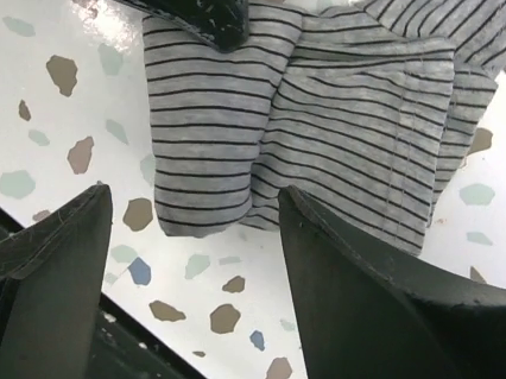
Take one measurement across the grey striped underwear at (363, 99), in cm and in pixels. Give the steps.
True size ~ 13.0 cm
Endpoints: (147, 83), (485, 109)
Apparent size = sqrt((485 - 147)**2 + (109 - 83)**2) = 339 px
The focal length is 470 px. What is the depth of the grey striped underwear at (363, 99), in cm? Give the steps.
Depth = focal length * true size / apparent size = 470 * 13.0 / 339 = 18.0 cm
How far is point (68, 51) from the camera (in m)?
0.22
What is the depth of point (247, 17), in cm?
16.8
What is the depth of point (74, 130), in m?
0.23
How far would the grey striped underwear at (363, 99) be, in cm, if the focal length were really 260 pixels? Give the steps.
Depth = focal length * true size / apparent size = 260 * 13.0 / 339 = 10.0 cm
